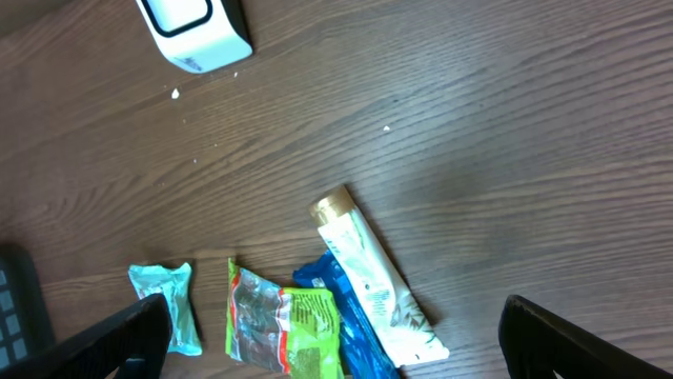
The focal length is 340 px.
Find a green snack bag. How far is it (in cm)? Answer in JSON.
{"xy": [281, 319], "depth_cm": 38.4}
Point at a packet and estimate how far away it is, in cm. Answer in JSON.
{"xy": [155, 279], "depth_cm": 44.0}
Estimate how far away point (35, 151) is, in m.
0.51
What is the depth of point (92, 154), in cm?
48.5
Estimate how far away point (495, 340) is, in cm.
36.3
